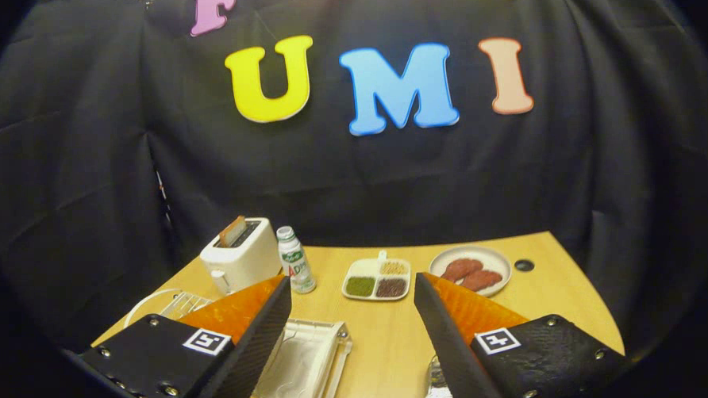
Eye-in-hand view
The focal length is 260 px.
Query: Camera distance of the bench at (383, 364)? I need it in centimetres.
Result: 37.4 centimetres
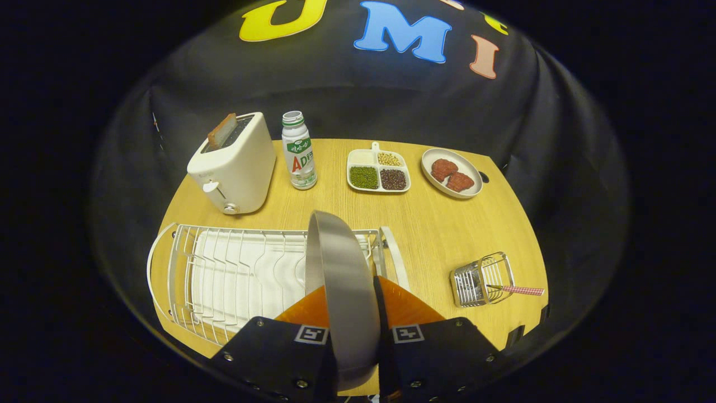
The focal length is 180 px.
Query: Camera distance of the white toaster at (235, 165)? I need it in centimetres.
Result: 23.3 centimetres
